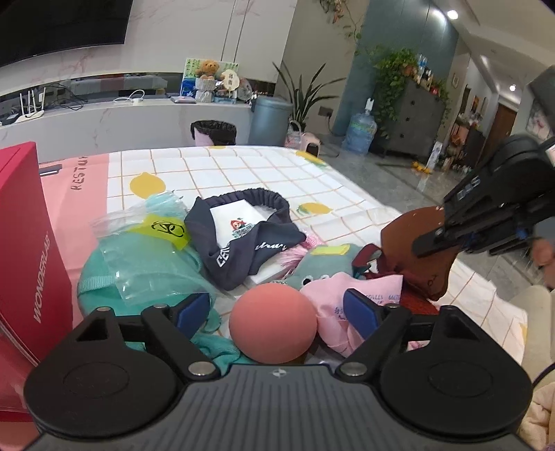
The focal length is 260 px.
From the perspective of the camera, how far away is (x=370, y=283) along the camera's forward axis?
17.0cm

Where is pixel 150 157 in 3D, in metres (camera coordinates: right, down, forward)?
(-0.200, -0.116, 0.359)

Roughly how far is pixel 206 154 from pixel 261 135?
4.008 ft

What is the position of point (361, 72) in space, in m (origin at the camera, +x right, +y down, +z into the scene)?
(0.798, -1.532, 2.063)

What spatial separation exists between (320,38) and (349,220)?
2099 mm

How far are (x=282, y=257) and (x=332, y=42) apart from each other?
229.3 cm

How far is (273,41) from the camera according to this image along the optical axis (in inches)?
60.75

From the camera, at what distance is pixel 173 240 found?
173 millimetres

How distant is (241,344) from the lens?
0.474ft

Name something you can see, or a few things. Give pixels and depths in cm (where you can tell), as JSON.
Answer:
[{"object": "brown pouch", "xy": [420, 257], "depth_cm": 19.3}, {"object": "pink cloth", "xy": [329, 299], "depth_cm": 16.1}, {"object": "pink ball", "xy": [273, 323], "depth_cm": 14.6}, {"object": "red box", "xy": [24, 243]}]

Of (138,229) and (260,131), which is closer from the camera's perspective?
(138,229)

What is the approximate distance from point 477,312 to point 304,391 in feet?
1.00

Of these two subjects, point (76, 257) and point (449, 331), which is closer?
point (449, 331)

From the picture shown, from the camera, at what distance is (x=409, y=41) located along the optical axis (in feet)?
6.70

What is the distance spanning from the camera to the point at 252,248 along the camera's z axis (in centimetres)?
21.3

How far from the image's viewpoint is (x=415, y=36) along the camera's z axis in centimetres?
202.9

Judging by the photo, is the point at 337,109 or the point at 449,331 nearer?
the point at 449,331

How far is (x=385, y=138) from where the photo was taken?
243.3 centimetres
